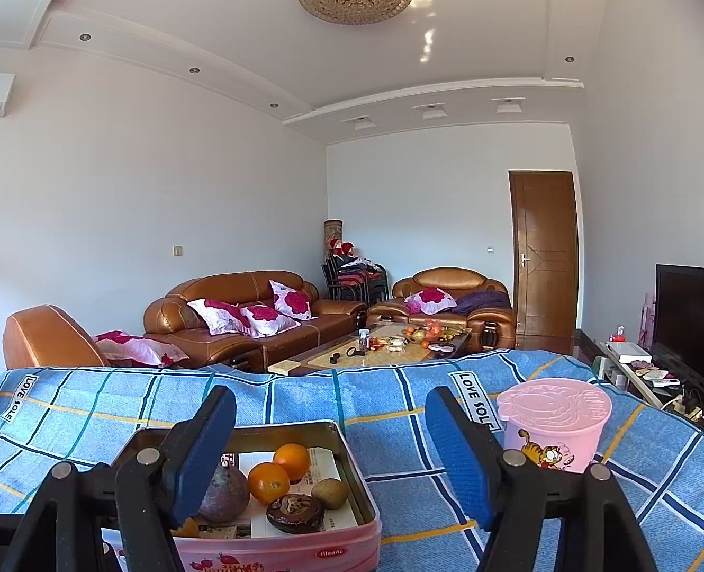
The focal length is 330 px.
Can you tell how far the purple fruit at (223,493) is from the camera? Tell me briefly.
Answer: In this image, the depth of the purple fruit at (223,493) is roughly 0.18 meters.
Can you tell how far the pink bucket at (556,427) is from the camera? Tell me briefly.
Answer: In this image, the depth of the pink bucket at (556,427) is roughly 0.19 meters.
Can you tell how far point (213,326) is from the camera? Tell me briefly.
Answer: In this image, the depth of point (213,326) is roughly 2.08 meters.
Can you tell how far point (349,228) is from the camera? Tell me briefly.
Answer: In this image, the depth of point (349,228) is roughly 4.64 meters.
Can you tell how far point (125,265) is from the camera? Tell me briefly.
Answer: In this image, the depth of point (125,265) is roughly 2.08 meters.
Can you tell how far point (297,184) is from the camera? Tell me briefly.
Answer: In this image, the depth of point (297,184) is roughly 4.11 meters.
